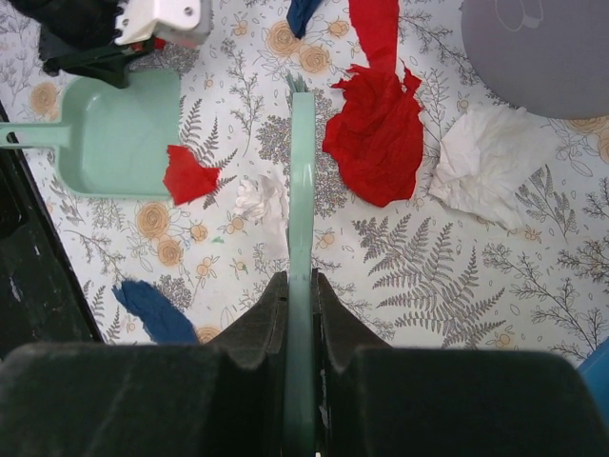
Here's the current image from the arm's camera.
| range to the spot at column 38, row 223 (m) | 0.44 |
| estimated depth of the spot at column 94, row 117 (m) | 0.43 |
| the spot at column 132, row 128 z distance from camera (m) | 0.42 |
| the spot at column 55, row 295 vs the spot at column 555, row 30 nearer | spot at column 555, row 30 |
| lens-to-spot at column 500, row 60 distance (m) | 0.29 |
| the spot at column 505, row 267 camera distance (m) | 0.33 |
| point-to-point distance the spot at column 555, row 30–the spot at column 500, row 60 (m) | 0.07 |
